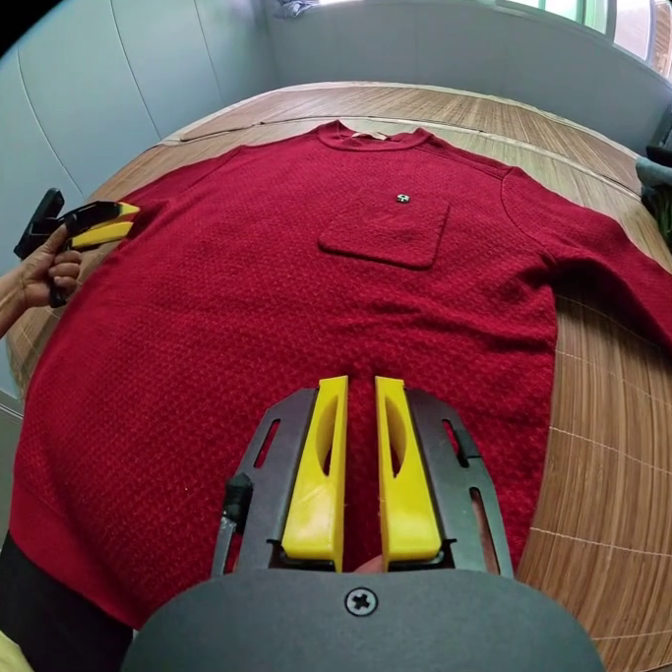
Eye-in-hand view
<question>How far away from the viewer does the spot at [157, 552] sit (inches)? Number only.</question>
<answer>4.9</answer>
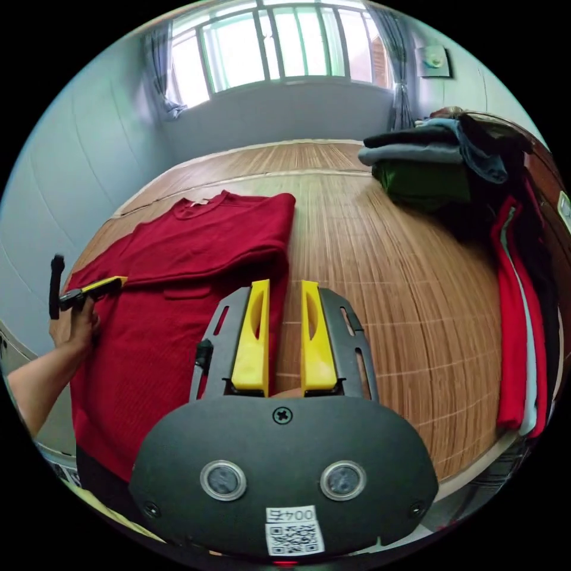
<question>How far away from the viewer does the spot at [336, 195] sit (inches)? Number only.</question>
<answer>15.2</answer>
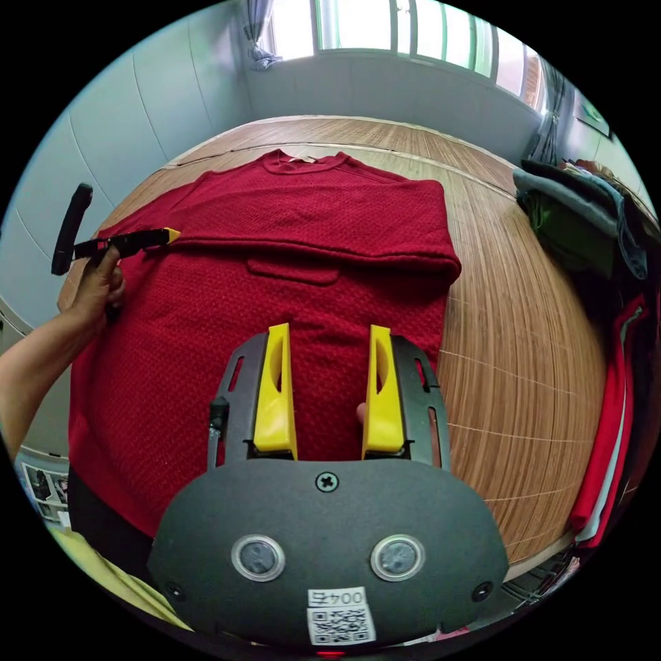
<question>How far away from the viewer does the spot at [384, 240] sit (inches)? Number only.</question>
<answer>8.4</answer>
